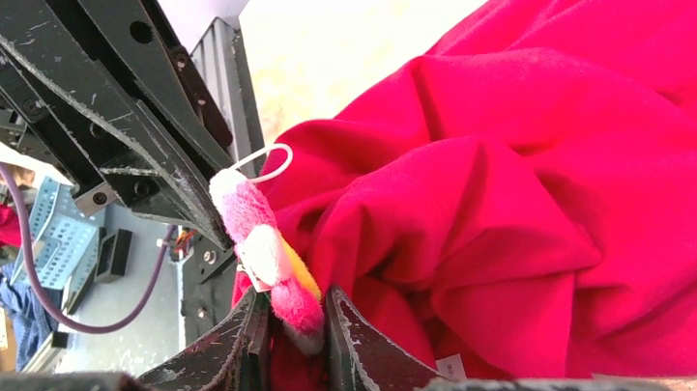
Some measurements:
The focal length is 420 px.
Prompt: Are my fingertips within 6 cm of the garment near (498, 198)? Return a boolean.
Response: False

